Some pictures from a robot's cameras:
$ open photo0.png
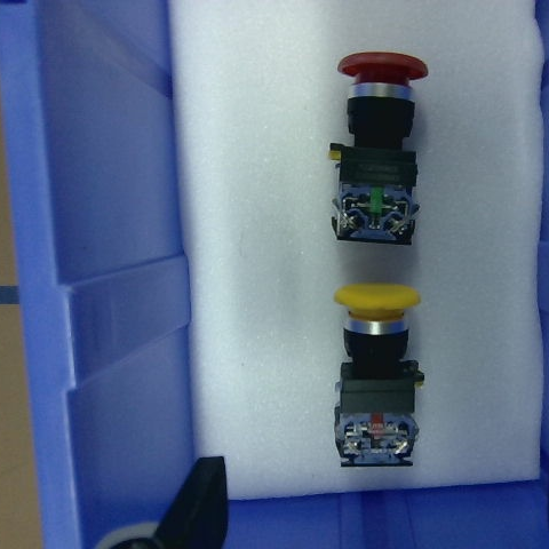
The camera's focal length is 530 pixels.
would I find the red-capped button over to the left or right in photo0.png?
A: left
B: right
B
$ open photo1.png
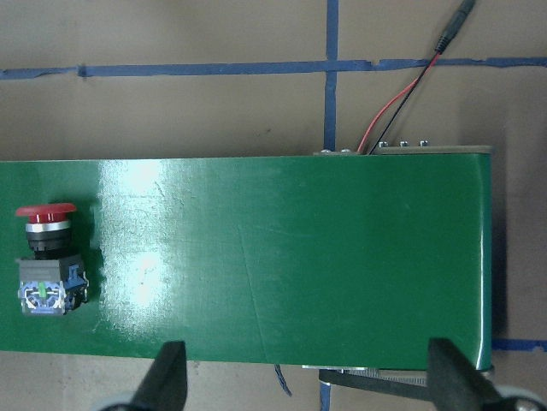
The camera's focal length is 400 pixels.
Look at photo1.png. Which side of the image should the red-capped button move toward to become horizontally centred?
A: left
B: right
B
